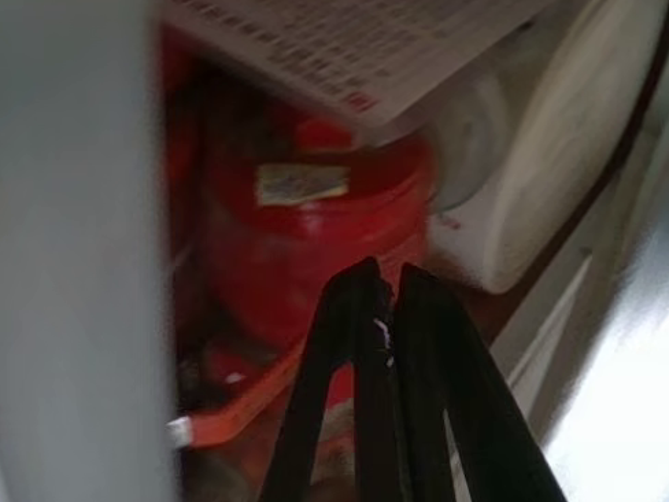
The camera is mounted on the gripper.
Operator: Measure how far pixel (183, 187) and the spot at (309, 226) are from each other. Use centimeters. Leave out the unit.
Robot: 6
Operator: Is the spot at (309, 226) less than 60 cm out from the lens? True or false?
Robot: True
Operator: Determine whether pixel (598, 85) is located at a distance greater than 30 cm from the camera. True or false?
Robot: True
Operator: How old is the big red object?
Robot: I can't tell its age from the photo.
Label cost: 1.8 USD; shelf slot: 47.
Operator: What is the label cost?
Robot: The label cost is 1.8 USD.
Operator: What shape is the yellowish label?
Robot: The yellowish label is roughly rectangular.
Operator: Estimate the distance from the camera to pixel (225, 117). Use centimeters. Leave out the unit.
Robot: 41
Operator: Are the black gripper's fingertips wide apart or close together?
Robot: The black fingertips are close together.
